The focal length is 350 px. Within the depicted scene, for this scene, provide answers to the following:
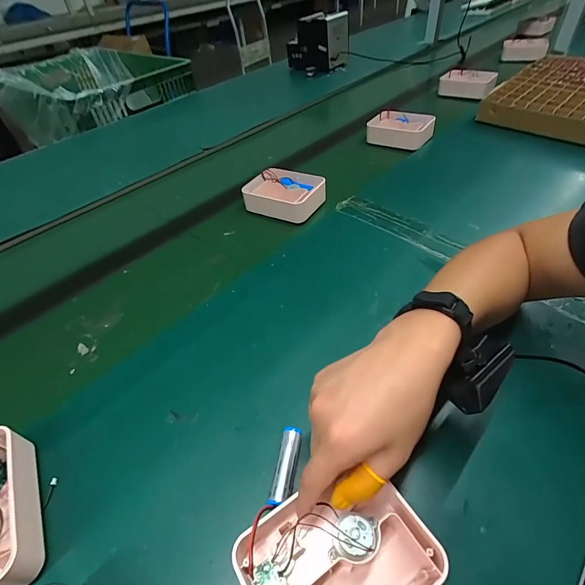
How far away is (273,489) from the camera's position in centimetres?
29.5

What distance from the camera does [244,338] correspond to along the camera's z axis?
0.427 metres

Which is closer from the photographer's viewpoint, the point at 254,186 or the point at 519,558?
the point at 519,558

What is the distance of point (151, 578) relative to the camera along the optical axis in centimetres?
27.6

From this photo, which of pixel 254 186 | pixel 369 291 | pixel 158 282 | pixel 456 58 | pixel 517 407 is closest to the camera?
pixel 517 407

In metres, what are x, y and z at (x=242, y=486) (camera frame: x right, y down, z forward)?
(-0.045, 0.175, 0.318)

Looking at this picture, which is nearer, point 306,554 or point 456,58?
point 306,554

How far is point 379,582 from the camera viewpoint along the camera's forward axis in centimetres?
26.5

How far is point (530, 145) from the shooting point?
2.354 feet

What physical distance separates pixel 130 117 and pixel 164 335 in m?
0.930

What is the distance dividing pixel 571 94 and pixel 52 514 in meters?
1.117

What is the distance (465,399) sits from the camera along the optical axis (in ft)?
0.882

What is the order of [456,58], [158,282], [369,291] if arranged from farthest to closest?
[456,58], [158,282], [369,291]

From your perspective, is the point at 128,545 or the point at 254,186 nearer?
the point at 128,545

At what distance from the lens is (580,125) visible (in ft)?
2.210

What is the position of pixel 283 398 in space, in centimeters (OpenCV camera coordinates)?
(-0.9, 11.3, 37.5)

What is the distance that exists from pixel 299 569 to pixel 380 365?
0.550ft

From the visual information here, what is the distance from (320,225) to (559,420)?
390 millimetres

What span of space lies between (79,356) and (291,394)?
271mm

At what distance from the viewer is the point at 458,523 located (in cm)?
28.9

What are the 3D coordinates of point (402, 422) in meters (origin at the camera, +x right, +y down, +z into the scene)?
(0.074, 0.087, 0.235)

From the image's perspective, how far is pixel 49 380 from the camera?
40.9cm

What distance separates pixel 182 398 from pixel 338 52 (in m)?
1.224
